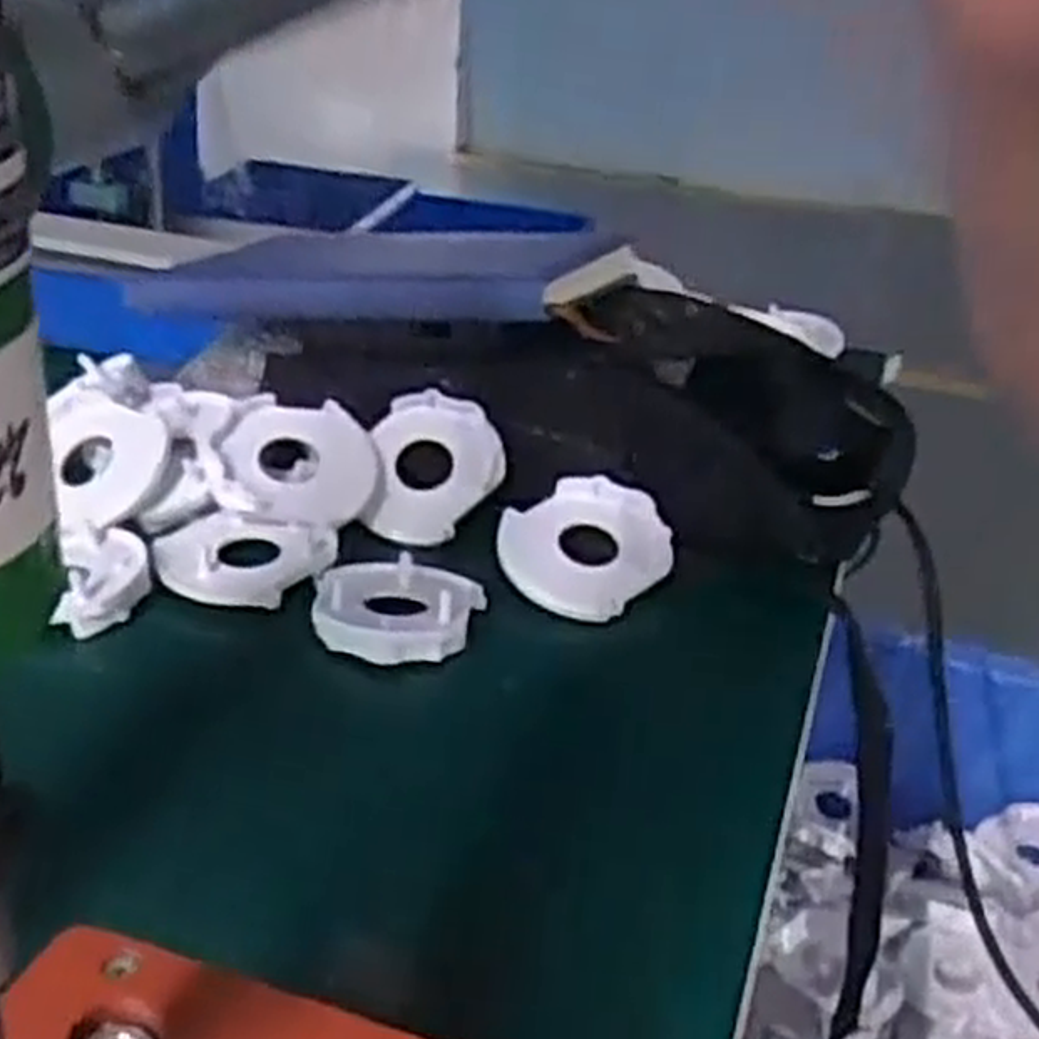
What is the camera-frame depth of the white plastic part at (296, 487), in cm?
55.4
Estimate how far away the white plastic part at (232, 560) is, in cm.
52.2
